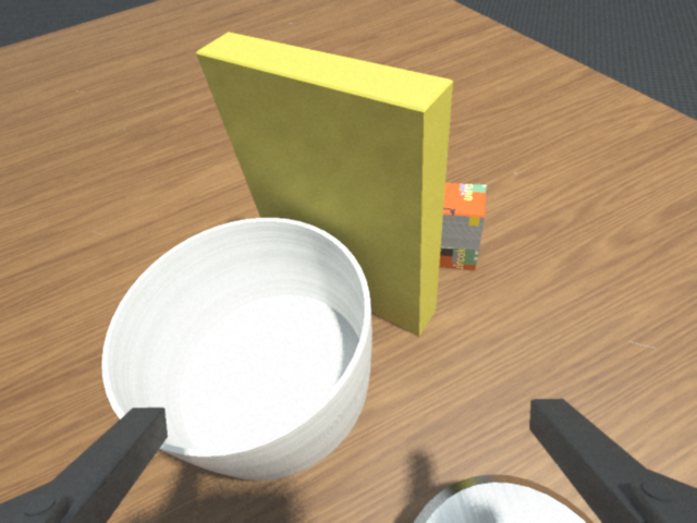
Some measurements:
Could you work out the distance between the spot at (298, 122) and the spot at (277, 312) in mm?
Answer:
132 mm
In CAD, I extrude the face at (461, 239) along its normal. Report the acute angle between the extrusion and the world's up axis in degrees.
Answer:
90°
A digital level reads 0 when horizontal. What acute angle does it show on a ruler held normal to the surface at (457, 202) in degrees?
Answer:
90°
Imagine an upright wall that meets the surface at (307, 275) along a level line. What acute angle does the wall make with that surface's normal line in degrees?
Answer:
84°
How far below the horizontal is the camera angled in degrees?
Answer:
50°
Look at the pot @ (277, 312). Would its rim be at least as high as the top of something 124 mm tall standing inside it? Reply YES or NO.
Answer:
NO
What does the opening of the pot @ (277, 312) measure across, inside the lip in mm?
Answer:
119 mm
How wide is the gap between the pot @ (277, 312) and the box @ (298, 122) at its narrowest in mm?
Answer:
5 mm
